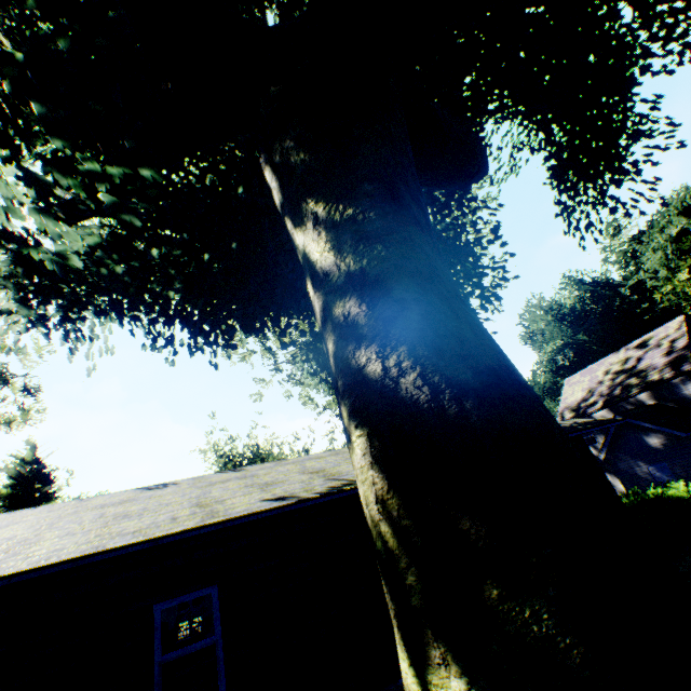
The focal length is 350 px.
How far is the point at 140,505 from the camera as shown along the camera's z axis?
807 centimetres

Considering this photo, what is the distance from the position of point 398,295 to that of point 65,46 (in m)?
6.35

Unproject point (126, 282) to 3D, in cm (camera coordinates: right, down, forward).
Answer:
(-477, -138, 754)

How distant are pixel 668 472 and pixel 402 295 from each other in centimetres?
2804

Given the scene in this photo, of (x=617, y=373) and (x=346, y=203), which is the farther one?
(x=617, y=373)

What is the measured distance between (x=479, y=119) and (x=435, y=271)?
33.9ft

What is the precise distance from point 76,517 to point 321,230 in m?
8.97

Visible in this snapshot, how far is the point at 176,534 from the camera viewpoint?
221 inches

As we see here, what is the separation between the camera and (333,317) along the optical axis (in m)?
2.69

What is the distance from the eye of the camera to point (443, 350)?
2.15 meters

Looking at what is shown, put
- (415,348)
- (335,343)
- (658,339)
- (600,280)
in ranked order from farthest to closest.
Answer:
(600,280)
(658,339)
(335,343)
(415,348)

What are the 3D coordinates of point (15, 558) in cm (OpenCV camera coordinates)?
(-506, 327, 530)

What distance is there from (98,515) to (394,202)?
9020mm

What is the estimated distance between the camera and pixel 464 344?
221 centimetres

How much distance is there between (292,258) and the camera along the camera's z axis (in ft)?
32.6

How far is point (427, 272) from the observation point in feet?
8.54

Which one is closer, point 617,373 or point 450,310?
point 450,310

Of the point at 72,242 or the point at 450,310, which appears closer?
the point at 450,310

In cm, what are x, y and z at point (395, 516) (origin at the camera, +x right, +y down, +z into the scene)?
(27, 93, 189)

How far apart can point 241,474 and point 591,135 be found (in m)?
15.1

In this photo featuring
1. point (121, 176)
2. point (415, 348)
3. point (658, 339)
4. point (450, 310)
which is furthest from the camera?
point (658, 339)

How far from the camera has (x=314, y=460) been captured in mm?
11648

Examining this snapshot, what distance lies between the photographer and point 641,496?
47.2 feet
